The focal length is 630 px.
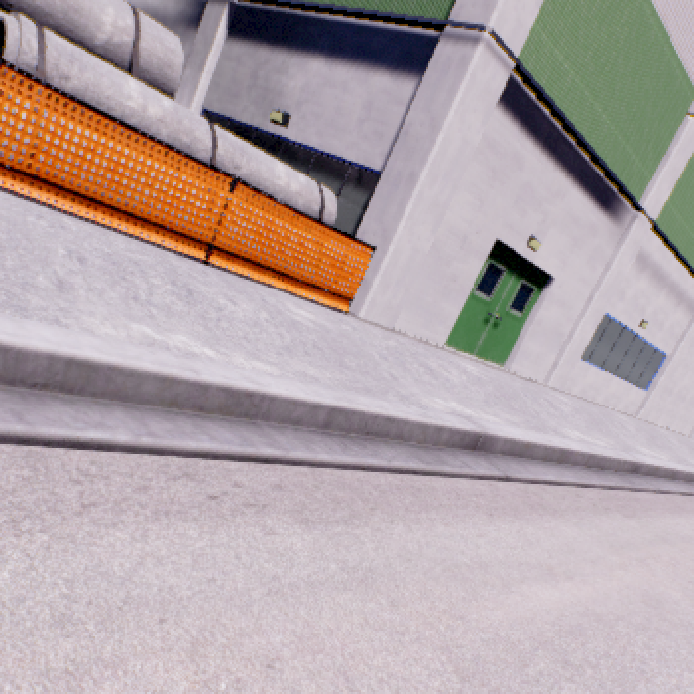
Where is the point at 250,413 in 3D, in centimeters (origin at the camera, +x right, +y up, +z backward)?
(-56, -41, -376)

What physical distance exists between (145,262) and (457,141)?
20.9 feet

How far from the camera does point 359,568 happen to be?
2684mm

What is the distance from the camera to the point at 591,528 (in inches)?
200

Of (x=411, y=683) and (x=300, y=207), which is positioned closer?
(x=411, y=683)

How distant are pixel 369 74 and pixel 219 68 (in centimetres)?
530

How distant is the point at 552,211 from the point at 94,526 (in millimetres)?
14019

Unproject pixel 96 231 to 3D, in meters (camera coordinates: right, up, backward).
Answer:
(-2.94, 1.30, -8.02)

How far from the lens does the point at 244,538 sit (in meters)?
2.53

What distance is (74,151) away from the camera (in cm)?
867

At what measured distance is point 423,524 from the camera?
11.6ft

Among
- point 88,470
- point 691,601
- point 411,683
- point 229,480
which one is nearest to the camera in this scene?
point 411,683

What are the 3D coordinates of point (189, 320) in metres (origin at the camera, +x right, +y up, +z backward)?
(-1.60, 0.22, -6.75)

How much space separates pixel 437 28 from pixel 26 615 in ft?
40.4

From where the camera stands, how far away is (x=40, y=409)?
276 cm

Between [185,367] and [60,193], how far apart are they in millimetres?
5584

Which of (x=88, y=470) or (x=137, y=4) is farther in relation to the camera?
(x=137, y=4)

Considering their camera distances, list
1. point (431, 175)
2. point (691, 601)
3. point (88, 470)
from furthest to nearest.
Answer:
point (431, 175), point (691, 601), point (88, 470)

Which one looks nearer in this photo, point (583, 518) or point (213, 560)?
point (213, 560)

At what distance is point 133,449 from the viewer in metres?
2.87

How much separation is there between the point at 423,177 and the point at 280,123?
4.42 m

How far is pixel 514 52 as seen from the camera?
11636mm

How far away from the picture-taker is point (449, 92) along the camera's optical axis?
37.3 feet
